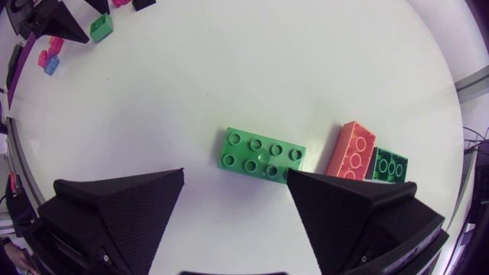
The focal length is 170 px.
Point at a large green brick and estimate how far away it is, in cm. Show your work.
Pixel: (258, 156)
Edge pixels: (222, 147), (298, 167)
Size in pixels = sqrt((298 - 222)^2 + (167 - 147)^2) = 79 px
Physical size: about 6.0 cm
Depth = focal length * physical size / size in pixels = 170 * 6.0 / 79 = 12.9 cm
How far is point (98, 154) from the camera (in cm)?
14.4
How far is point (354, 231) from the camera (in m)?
0.044
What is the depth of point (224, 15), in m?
0.169
